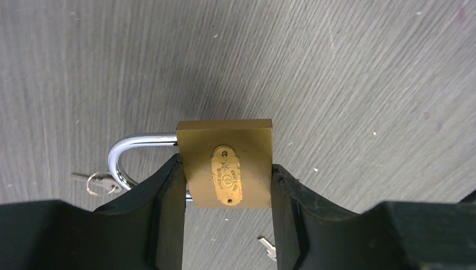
If the key near [106, 183] is handed over to where the brass padlock sits, which way does it travel in the image, left or right?
Right
Which way do you tap the key near [106, 183], left or right in this view, to close the gap between it and the brass padlock?
Right
Suppose the lens is sharp at the distance of the brass padlock. Is the key near [106, 183] blurry from being in front of the focus or behind the focus?
Behind the focus
